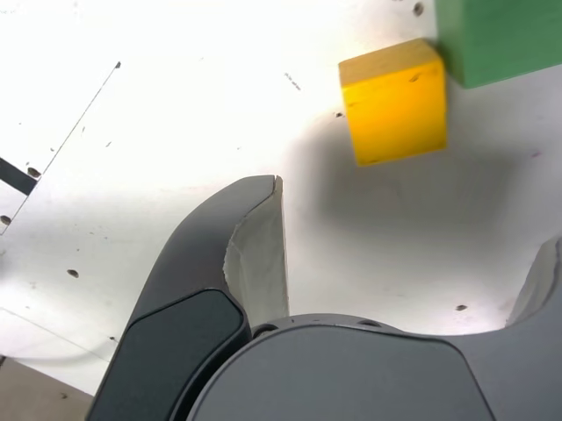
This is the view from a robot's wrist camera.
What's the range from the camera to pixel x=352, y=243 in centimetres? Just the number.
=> 24.5
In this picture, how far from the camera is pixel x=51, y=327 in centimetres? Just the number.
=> 36.2
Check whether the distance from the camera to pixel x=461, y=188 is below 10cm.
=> no
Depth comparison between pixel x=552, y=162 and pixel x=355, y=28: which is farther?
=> pixel x=552, y=162
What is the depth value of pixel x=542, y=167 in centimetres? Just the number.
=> 19.6
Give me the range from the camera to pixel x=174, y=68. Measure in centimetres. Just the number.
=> 18.4
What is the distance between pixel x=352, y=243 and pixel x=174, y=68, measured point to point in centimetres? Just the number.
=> 16.0
